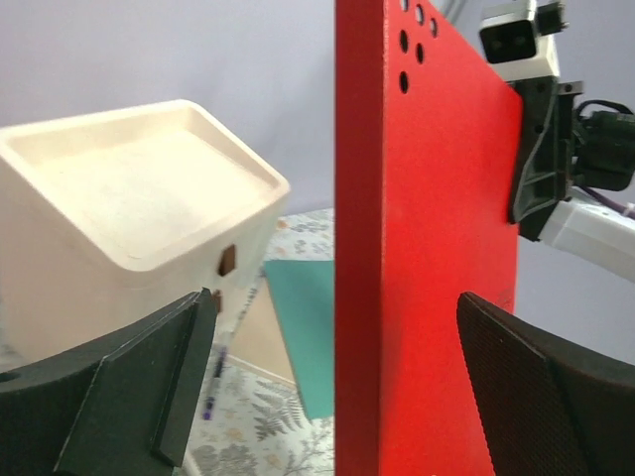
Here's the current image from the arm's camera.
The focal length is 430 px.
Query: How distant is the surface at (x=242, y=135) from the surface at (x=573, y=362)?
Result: About 734 millimeters apart.
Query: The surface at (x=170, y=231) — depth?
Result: Roughly 435 millimeters from the viewpoint.
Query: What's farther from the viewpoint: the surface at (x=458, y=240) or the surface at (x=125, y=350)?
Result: The surface at (x=458, y=240).
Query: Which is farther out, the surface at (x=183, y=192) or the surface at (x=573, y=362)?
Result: It would be the surface at (x=183, y=192).
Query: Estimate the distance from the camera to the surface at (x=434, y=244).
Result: 171 millimeters.
